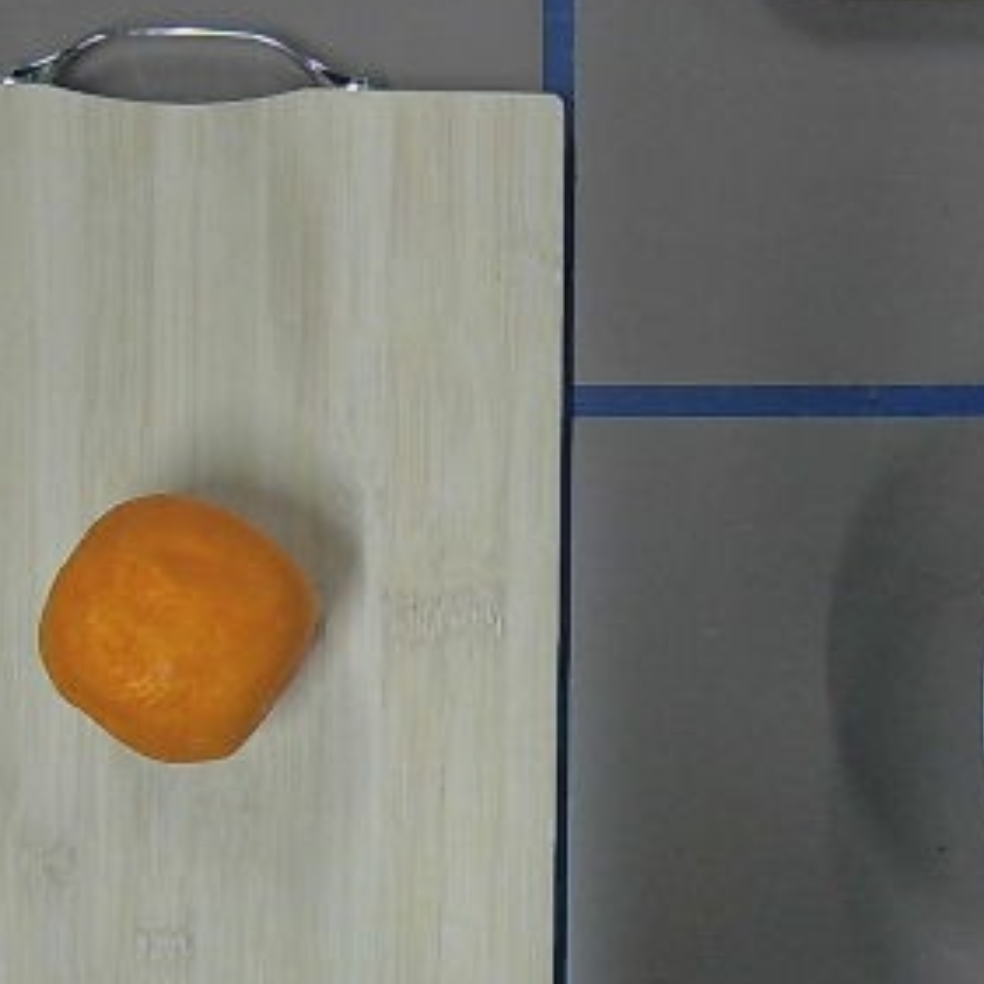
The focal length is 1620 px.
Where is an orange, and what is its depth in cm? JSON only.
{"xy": [183, 618], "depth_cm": 44.1}
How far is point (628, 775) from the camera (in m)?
0.525
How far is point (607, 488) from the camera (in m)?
0.519
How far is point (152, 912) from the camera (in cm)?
51.3
